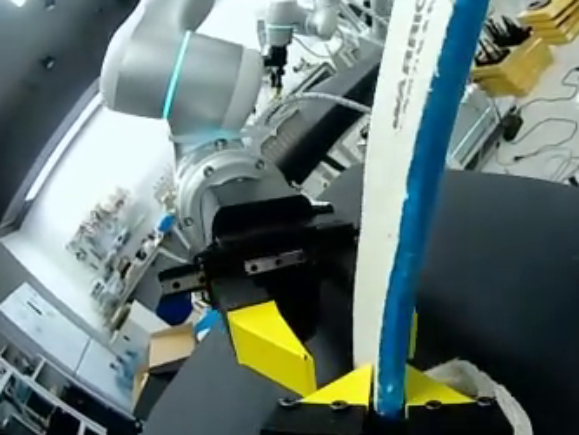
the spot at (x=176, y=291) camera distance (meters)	0.2
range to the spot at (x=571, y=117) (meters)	1.3
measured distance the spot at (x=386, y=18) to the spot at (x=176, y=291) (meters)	1.8
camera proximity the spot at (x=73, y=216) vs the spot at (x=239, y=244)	spot at (x=239, y=244)
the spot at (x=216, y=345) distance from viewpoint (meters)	0.6
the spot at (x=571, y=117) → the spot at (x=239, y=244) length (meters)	1.8
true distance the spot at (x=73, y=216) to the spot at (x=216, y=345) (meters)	4.6
